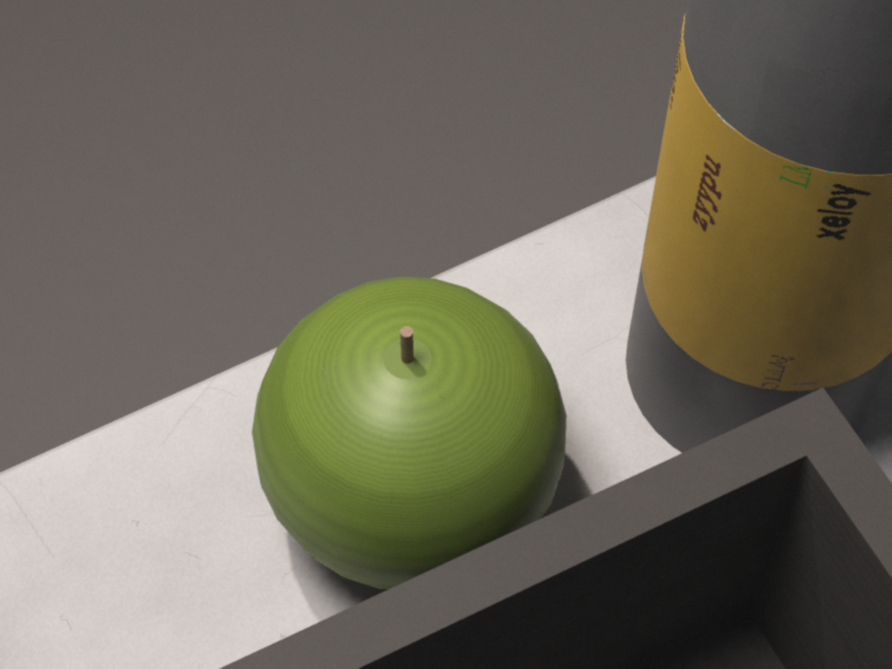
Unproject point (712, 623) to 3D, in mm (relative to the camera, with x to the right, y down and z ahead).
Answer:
(58, 63, 369)

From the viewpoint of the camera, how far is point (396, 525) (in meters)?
0.335

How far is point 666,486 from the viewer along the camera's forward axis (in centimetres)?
30.8

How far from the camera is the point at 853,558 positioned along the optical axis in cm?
31.0

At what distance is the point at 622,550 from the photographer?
1.001 ft

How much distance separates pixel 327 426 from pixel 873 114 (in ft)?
0.399

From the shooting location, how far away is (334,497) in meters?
0.336

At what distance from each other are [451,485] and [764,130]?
93 mm

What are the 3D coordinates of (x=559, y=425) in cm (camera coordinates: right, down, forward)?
(2.4, 1.9, 35.3)

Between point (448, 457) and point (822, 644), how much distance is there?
0.277ft

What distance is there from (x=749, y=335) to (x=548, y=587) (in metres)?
0.075

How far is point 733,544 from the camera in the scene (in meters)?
0.333

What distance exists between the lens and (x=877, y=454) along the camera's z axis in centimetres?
39.6

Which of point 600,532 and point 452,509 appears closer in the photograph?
point 600,532

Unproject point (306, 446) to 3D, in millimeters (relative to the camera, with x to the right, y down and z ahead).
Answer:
(-28, 22, 338)

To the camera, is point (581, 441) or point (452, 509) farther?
point (581, 441)

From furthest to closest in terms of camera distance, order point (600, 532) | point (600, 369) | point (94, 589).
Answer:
point (600, 369)
point (94, 589)
point (600, 532)

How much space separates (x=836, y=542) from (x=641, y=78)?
1.181 meters

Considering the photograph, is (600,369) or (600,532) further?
(600,369)

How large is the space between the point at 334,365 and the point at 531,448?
0.043 metres

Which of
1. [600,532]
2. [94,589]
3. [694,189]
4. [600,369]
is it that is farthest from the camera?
[600,369]

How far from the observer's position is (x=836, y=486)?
30.8 centimetres

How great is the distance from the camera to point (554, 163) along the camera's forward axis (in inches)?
55.68
